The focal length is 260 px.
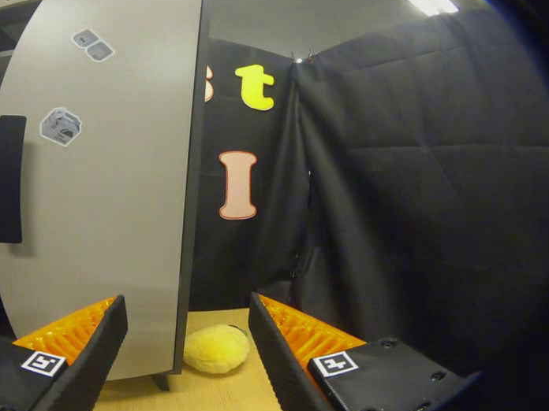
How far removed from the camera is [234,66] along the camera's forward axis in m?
1.09

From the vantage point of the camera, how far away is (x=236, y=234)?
1164 millimetres

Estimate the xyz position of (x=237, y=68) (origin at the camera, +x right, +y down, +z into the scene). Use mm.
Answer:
(-131, -784, 1102)

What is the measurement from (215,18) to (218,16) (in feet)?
0.10

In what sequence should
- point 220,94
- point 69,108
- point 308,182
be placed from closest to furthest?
point 69,108
point 220,94
point 308,182

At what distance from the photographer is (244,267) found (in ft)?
3.95

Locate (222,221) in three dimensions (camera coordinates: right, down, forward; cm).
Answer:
(-23.1, 8.3, 112.2)

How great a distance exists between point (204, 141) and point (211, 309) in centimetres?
93.2

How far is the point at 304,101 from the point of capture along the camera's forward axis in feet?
4.01

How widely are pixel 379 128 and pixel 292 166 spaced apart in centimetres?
51.1

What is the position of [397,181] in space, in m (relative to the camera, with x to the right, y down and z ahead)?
(0.439, -0.084, 0.801)

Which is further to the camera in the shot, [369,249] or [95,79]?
[369,249]

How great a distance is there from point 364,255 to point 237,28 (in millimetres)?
1445

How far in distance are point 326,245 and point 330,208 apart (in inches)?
7.13

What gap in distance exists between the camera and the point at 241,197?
115.6 centimetres

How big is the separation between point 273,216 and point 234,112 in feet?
1.93

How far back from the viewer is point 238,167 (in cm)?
113.4

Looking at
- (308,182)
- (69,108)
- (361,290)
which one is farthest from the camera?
(308,182)

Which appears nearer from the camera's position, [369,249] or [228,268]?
[369,249]

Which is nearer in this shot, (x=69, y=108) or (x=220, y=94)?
(x=69, y=108)

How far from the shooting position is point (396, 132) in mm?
790

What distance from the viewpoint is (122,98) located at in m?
0.21

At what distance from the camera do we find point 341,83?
3.251ft
